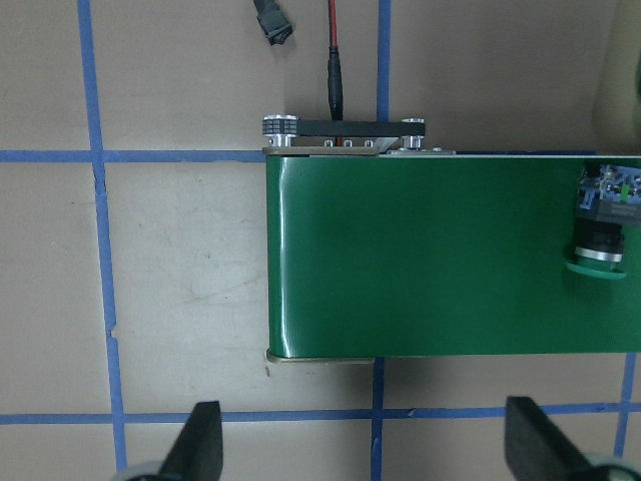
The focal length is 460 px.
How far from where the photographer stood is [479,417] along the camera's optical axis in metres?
0.44

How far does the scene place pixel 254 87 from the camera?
0.38m

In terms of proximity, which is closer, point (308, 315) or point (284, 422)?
point (308, 315)

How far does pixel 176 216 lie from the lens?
1.308 ft

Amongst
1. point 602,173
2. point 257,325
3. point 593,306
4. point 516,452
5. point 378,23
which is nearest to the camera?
point 516,452

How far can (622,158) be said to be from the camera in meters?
0.33

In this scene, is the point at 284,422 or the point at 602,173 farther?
the point at 284,422

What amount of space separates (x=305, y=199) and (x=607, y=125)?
0.902 ft

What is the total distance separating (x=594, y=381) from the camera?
0.44 metres

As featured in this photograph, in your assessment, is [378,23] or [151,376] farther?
[151,376]

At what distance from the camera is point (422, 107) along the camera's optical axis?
39.0cm

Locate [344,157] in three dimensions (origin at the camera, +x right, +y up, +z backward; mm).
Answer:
(15, 59, -325)

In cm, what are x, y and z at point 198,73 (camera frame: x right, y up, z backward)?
(-10.1, 13.7, -37.8)

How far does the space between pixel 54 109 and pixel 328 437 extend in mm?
374

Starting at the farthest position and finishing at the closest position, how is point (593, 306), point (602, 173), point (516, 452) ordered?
point (593, 306) > point (602, 173) > point (516, 452)

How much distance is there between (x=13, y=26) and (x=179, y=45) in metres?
0.13

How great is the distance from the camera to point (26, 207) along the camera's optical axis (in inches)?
15.46

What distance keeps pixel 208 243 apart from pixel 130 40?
174 mm

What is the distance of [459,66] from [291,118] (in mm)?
161

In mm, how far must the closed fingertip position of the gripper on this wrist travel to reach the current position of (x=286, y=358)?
194

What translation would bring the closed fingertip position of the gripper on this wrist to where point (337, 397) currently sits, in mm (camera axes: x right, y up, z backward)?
(0, -87, -273)

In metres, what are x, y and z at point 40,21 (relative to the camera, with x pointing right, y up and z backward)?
(-0.224, 0.175, -0.366)

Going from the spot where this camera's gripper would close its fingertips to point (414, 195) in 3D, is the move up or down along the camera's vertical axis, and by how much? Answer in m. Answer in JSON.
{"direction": "up", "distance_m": 0.091}

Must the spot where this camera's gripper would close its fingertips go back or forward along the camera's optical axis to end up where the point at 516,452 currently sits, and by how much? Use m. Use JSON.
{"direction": "back", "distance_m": 0.024}

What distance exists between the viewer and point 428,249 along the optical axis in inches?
13.32

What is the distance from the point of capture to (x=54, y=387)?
0.42 m
